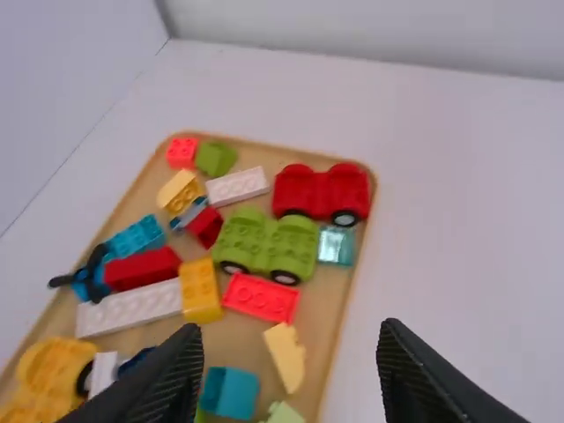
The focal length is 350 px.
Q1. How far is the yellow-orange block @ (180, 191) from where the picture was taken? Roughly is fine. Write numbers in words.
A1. three hundred fifty-six millimetres

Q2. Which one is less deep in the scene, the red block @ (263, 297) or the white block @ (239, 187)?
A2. the red block

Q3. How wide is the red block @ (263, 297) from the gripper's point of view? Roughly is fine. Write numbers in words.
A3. thirty-two millimetres

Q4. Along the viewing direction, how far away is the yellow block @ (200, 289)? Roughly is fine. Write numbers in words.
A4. three hundred three millimetres

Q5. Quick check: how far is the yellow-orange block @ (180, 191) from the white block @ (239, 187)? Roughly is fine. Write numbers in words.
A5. sixty-one millimetres

